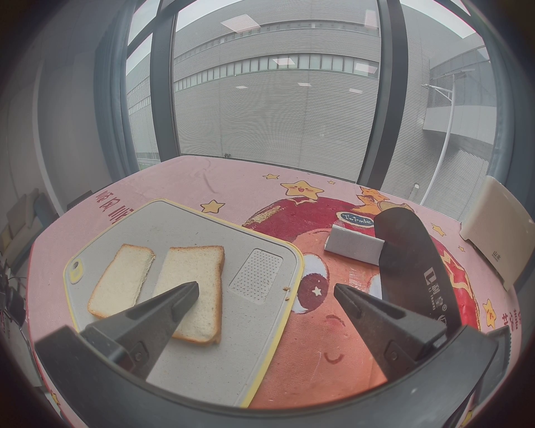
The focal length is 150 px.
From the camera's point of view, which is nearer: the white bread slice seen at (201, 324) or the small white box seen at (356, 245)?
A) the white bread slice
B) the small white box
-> A)
